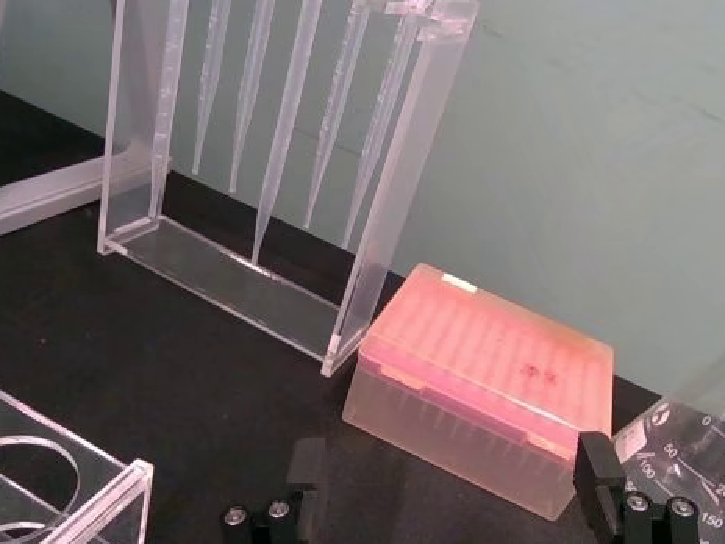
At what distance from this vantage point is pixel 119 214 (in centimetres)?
35.9

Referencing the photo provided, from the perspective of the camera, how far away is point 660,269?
0.63m

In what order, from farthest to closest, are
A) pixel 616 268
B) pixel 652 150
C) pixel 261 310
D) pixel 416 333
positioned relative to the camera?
pixel 616 268 > pixel 652 150 > pixel 261 310 > pixel 416 333

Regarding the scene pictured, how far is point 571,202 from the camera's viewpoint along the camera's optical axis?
63.6cm

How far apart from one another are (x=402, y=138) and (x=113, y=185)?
0.18 metres

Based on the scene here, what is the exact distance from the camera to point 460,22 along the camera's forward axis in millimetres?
251

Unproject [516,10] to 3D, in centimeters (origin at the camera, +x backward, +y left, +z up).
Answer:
(-58.1, -14.9, 25.3)

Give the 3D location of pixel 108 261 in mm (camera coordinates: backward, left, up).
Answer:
(-351, 140, 6)

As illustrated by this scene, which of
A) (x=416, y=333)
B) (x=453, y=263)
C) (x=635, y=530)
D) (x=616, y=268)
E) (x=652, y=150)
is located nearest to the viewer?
(x=635, y=530)

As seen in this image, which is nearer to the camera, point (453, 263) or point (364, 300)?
point (364, 300)

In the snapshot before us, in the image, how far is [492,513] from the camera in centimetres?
27.7

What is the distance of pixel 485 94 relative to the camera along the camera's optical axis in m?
0.63

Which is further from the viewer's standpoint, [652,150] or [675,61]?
[652,150]

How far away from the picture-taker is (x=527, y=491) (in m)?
0.28

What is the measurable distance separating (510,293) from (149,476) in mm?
598

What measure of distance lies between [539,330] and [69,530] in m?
0.24

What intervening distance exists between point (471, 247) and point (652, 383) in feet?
0.85

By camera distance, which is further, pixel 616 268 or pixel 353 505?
pixel 616 268

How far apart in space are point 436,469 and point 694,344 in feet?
1.59

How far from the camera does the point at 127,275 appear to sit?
0.34 metres

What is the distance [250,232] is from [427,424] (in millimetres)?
194

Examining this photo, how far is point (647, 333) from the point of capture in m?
0.66

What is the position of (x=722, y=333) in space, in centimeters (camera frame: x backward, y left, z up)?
(-63.0, -38.5, -6.6)
